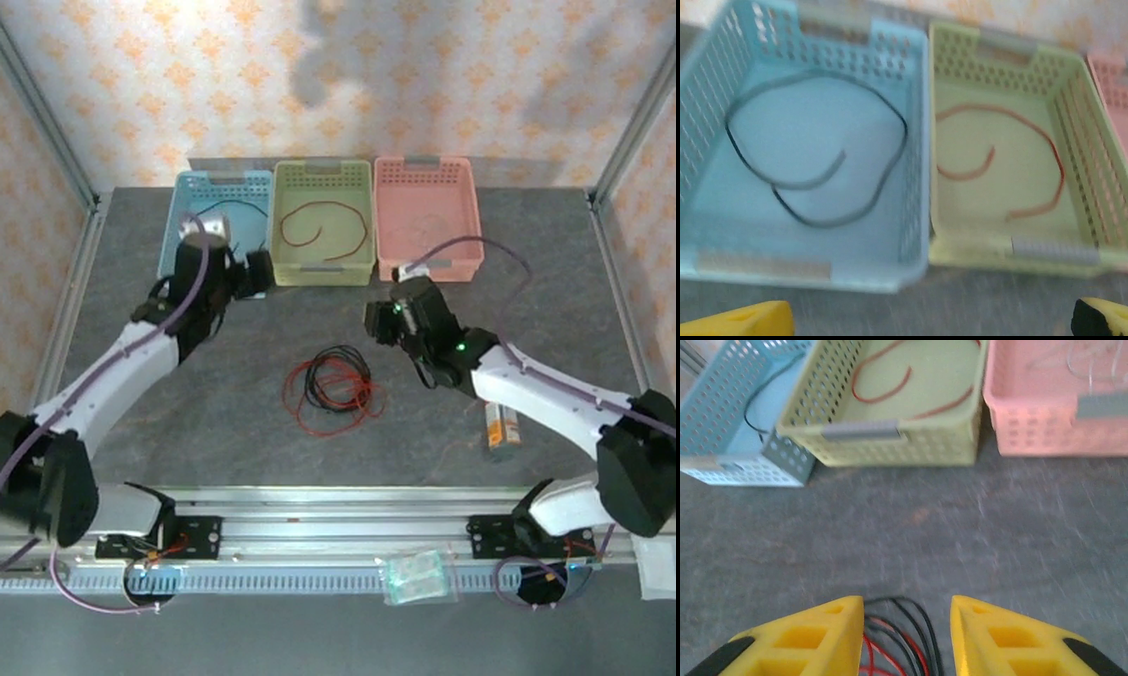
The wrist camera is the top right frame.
Aligning the TCP with the blue basket at (800, 270) requires a shift to the left.
Counting only the direction the gripper points, the blue basket at (800, 270) is ahead of the jaw tips by 9.2 centimetres.
